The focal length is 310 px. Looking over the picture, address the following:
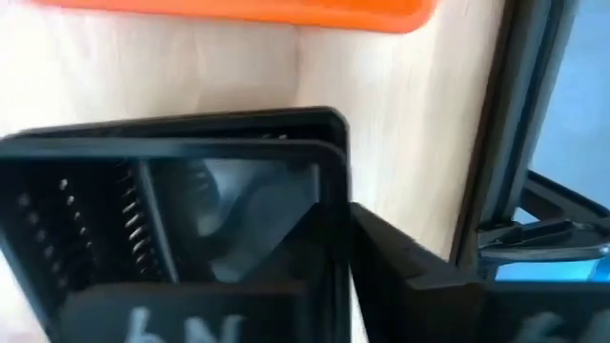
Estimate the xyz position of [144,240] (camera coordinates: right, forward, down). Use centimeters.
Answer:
(-8.2, 15.7, 3.5)

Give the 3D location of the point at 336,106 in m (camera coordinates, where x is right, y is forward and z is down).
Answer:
(0.016, 0.155, -0.033)

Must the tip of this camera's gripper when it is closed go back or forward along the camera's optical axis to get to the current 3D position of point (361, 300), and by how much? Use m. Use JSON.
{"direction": "back", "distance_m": 0.026}

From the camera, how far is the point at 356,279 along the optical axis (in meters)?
0.088

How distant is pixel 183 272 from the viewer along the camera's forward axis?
176mm

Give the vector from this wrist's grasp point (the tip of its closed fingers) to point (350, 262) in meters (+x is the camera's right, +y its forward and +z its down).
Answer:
(0.003, -0.017, 0.008)

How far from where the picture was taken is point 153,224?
16.1 cm

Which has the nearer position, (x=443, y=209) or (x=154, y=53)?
(x=154, y=53)

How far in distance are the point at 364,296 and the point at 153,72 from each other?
0.133m

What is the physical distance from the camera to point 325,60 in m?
0.147

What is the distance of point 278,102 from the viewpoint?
153 mm

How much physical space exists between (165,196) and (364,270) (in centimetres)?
11.9

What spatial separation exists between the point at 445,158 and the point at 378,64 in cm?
6.5

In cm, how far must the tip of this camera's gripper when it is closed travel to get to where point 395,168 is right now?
7.6

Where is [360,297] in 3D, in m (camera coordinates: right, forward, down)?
(0.015, 0.084, 0.034)

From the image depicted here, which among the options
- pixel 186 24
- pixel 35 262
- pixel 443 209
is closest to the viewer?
pixel 35 262

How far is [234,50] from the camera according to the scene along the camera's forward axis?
0.467 feet

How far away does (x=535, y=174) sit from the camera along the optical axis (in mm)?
185

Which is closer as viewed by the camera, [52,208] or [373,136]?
[52,208]

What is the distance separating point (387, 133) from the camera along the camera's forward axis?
163 millimetres

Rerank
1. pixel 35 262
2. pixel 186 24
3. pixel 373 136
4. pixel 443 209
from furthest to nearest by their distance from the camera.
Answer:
1. pixel 443 209
2. pixel 373 136
3. pixel 186 24
4. pixel 35 262

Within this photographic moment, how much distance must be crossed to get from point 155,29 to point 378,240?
0.132 metres

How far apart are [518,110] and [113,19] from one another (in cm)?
19.0

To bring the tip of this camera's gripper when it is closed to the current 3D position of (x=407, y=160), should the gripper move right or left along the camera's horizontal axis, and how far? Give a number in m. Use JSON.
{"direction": "right", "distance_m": 0.046}

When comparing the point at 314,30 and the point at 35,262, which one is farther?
the point at 314,30

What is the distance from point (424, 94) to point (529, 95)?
0.046m

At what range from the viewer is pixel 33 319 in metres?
0.195
